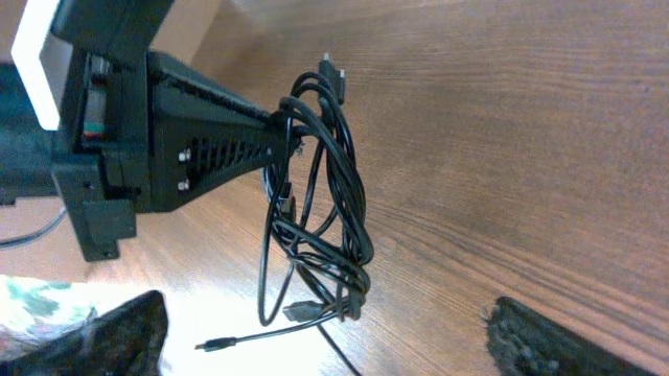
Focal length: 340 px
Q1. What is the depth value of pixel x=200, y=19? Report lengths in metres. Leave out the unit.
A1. 0.856

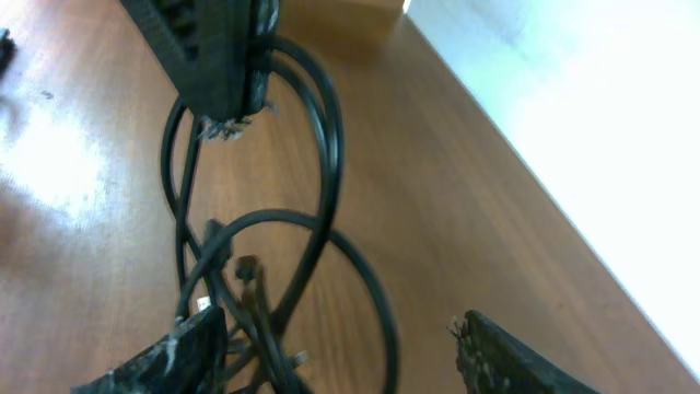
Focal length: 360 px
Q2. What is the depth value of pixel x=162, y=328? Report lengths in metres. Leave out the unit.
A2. 0.293

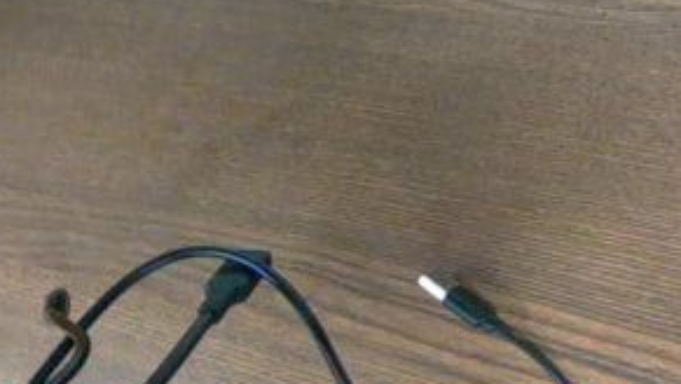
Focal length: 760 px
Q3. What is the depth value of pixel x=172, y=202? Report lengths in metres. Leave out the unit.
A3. 0.392

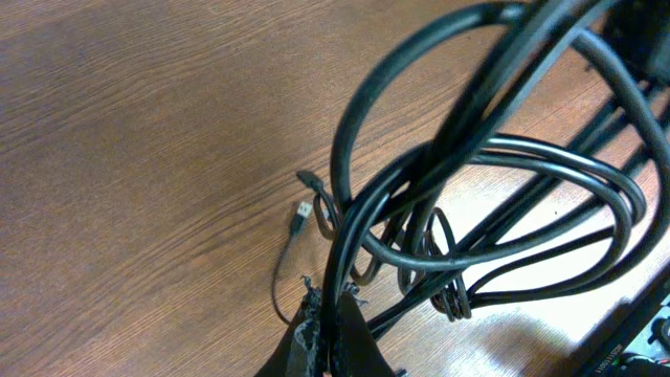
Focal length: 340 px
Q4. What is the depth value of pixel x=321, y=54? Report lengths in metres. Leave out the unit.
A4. 0.374

